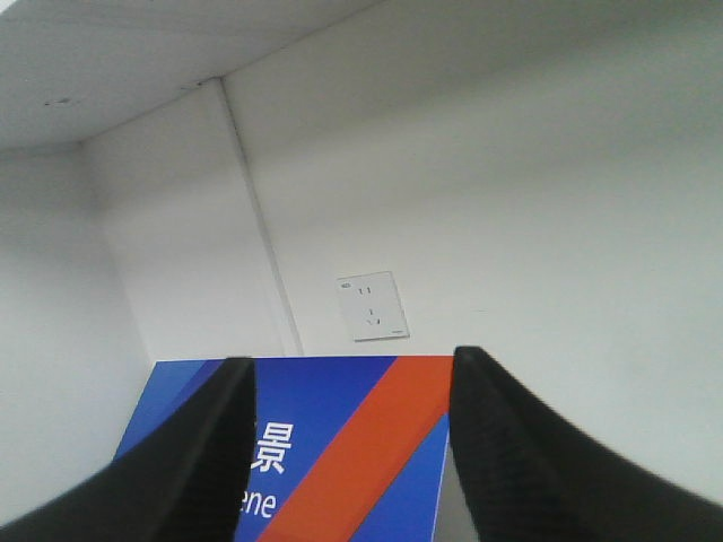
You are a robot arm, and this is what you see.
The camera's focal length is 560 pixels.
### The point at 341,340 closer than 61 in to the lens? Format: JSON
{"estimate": true}

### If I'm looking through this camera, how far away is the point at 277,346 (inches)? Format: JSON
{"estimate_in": 35.0}

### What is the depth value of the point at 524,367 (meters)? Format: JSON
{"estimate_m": 0.646}

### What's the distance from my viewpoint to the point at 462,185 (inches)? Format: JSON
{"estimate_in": 25.6}

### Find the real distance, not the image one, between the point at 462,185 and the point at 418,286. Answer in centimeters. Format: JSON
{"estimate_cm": 14.6}

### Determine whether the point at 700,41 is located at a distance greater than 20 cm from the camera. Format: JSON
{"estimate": true}

